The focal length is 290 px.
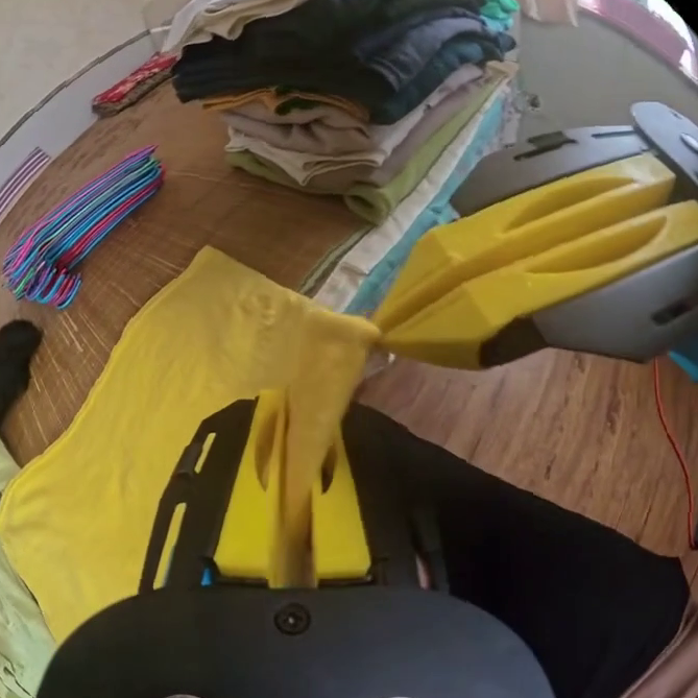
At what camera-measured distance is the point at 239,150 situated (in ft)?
1.315

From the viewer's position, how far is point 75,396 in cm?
28.3

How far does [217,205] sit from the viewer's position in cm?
40.9

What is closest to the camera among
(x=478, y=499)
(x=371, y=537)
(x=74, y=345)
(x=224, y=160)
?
(x=371, y=537)

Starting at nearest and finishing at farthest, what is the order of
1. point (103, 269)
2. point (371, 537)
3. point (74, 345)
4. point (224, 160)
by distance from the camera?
point (371, 537) < point (74, 345) < point (103, 269) < point (224, 160)

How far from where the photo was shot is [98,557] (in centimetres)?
17.7

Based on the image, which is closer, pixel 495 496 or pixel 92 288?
pixel 495 496

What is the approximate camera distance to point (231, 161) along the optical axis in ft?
1.411

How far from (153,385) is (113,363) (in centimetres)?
8.5

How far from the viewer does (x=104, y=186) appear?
0.347 meters

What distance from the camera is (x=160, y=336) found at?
291 mm

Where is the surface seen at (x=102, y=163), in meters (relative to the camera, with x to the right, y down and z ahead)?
(-0.762, -0.650, 0.642)

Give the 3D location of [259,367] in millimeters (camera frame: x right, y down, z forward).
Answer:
(-83, 17, 264)

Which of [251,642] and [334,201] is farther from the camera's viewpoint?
[334,201]

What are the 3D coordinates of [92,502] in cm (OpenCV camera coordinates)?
(-27.1, 15.8, 20.7)

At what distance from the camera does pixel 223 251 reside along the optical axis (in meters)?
0.357

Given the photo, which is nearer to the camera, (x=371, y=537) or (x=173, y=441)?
(x=371, y=537)

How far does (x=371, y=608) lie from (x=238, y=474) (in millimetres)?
51

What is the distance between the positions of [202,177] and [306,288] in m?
0.362

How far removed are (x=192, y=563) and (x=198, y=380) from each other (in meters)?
0.243

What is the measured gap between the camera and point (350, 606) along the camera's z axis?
4.2 cm

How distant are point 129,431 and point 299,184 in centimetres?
36.4

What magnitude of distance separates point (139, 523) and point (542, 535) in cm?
35.3
